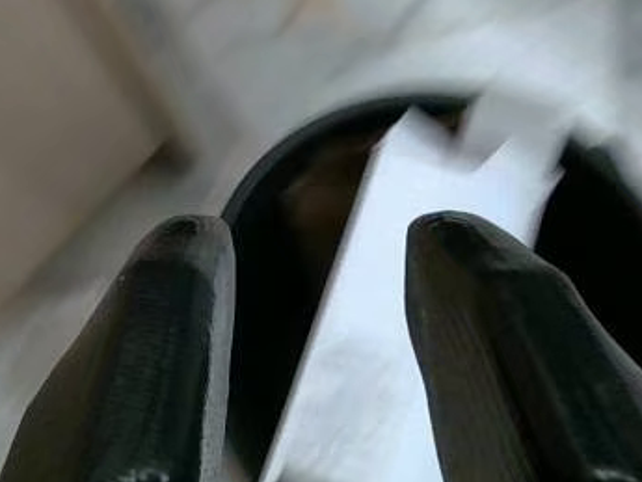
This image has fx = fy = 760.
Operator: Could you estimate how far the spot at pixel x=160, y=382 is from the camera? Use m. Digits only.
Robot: 0.062
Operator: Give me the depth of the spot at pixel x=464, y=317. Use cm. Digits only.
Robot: 7.7
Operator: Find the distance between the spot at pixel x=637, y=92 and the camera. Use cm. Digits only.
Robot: 79.0
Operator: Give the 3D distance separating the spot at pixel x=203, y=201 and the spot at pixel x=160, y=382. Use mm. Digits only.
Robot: 706
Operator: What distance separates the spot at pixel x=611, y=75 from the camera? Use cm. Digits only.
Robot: 78.9
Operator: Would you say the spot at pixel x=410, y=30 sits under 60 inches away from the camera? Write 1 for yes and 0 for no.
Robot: 1
